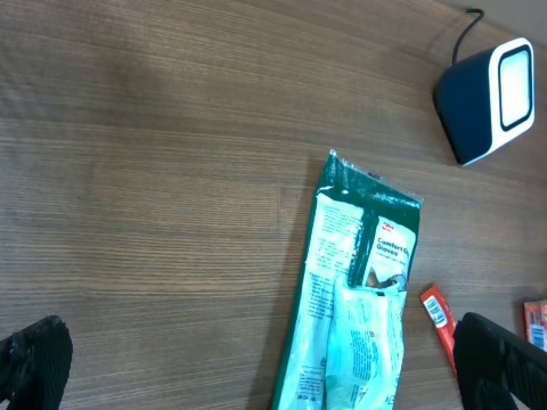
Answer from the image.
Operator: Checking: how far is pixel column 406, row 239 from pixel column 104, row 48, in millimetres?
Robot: approximately 339mm
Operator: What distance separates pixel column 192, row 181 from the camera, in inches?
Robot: approximately 12.5in
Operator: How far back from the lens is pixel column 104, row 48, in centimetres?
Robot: approximately 30.1cm
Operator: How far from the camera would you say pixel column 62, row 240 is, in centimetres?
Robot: approximately 26.7cm
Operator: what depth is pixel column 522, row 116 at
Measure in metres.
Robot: approximately 0.428m
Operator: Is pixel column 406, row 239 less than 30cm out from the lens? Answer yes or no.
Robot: no
